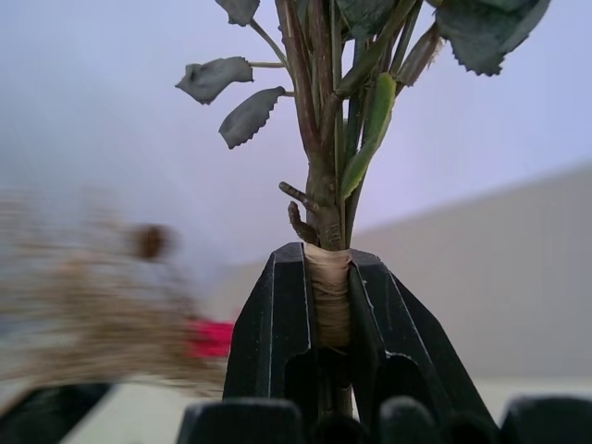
Prompt: What's the distance from my viewpoint to the wrapped stems @ (x=326, y=287)? Reply in plain English.
Response: Estimated at 80 millimeters.

Prompt: What's the distance from my viewpoint to the point at (x=486, y=55)? Reply in plain English.
Response: 78 millimeters.

Prompt: Give me the depth of the point at (x=254, y=313). Reply in plain English.
Response: It's about 68 millimeters away.

Prompt: I want to know how far the point at (x=254, y=313) is from the wrapped stems @ (x=326, y=287). Reply in plain English.
Response: It comes to 19 millimeters.

Prompt: Based on this photo, what's the distance between the point at (x=295, y=324) and the point at (x=343, y=97)? Reply in plain English.
Response: Straight line: 48 millimeters.

Prompt: Find the distance between the point at (x=380, y=406) and the point at (x=376, y=100). Reply in plain English.
Response: Close to 59 millimeters.

